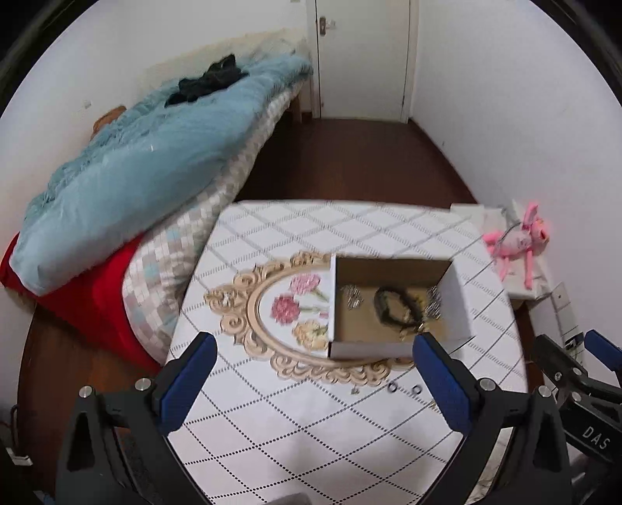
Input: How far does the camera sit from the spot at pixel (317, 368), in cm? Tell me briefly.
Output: The spot at pixel (317, 368) appears at a camera distance of 29.0 cm.
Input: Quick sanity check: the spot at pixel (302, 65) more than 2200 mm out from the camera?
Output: No.
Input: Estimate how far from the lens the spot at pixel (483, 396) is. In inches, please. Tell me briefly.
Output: The spot at pixel (483, 396) is at a depth of 2.2 in.
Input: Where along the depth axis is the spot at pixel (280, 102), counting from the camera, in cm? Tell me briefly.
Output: In camera coordinates, the spot at pixel (280, 102) has a depth of 104.0 cm.
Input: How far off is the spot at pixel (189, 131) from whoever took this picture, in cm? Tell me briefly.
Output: The z-distance from the camera to the spot at pixel (189, 131) is 45.2 cm.
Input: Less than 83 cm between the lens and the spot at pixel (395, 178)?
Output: No.
